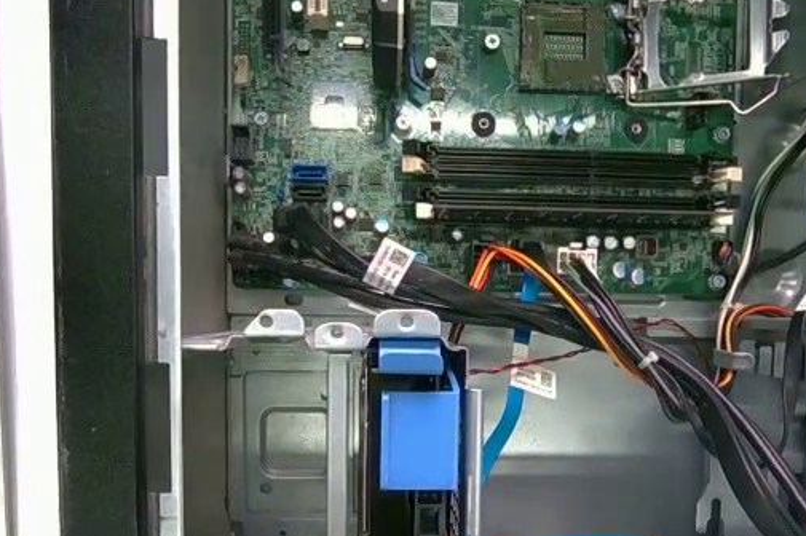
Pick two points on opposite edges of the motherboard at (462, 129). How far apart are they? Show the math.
Physical size: about 24.3 cm
Endpoints: (229, 129), (731, 129)
Apparent size = 731 - 229 = 502 px
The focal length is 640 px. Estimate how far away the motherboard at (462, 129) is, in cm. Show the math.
Distance from the camera = focal length * physical size / apparent size = 640 * 24.3 / 502 = 31.0 cm
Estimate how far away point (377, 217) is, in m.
0.303
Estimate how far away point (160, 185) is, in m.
0.151
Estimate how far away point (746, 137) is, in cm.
32.3
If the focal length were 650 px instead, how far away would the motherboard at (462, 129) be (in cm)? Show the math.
Distance from the camera = focal length * physical size / apparent size = 650 * 24.3 / 502 = 31.5 cm
